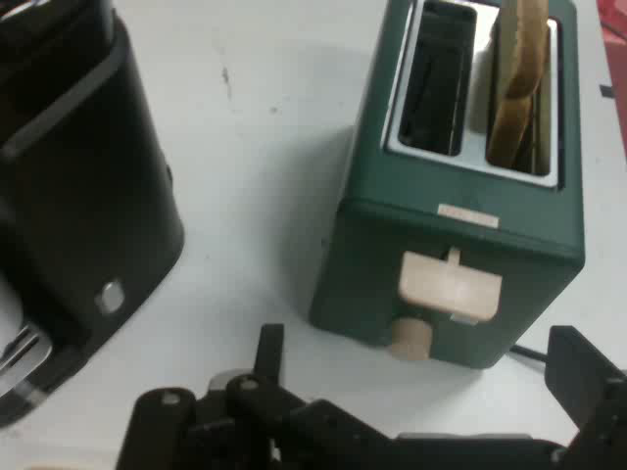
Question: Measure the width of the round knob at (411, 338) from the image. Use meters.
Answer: 0.025 meters

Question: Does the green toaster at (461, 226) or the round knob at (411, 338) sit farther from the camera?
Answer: the round knob

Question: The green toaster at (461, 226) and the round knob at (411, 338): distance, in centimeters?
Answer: 10.0 centimeters

